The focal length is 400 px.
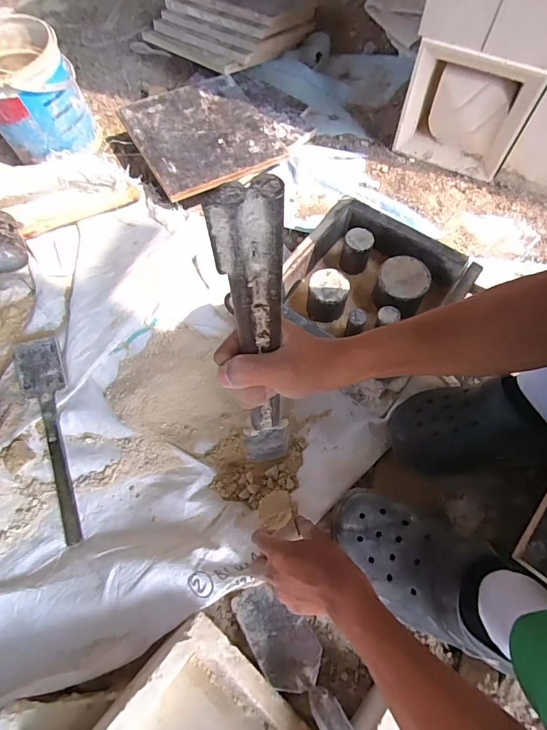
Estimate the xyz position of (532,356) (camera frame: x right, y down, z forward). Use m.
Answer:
(0.224, -0.008, 0.336)

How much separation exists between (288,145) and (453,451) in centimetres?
63.0

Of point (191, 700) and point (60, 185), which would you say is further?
point (60, 185)

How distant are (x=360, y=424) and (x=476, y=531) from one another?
20.6 cm

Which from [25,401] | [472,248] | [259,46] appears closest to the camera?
[25,401]

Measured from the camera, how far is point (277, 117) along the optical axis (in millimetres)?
781

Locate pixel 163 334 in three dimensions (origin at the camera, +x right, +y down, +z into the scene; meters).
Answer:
(-0.181, -0.052, 0.665)

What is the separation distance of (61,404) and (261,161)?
0.538m

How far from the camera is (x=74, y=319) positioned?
644mm

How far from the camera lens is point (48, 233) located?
70.4 cm

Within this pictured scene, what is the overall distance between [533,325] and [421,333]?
0.092 metres

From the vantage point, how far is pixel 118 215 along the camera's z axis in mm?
753

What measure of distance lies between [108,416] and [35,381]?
0.128 m

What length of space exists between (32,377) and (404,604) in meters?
0.593

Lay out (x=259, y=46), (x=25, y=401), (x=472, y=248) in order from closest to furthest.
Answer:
1. (x=25, y=401)
2. (x=472, y=248)
3. (x=259, y=46)

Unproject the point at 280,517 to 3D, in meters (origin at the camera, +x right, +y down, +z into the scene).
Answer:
(0.010, 0.195, 0.507)

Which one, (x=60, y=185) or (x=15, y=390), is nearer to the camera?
(x=15, y=390)

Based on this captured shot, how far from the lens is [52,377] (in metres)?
0.620

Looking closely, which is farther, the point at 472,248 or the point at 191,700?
the point at 472,248

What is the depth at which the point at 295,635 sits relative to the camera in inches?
18.28

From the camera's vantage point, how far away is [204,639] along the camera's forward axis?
17.24 inches

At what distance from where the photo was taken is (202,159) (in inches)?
28.13

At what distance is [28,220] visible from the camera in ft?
2.500
